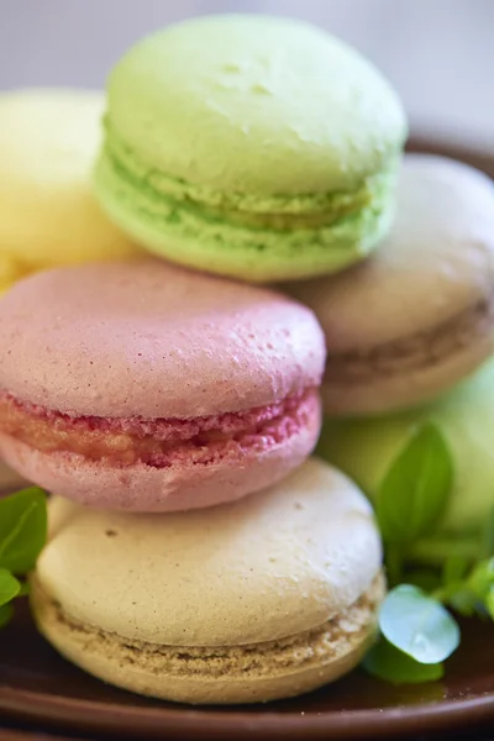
Prompt: To pick up the green macaron located at x=251, y=148, how wide is it across? Report lengths in inches.
Response: 1.6

Prompt: How wide do my fingers need to spread to hold the green leaf located at x=415, y=488? Report lengths in inches.
Response: 0.4

Prompt: Report the longest visible dimension of the pastel colored macaron located at x=216, y=593. Report lengths in inches.
Response: 1.8

Prompt: Work out how far the pastel colored macaron located at x=216, y=593 is from the camera's viewpoint. Report lengths in inches.
Response: 7.0

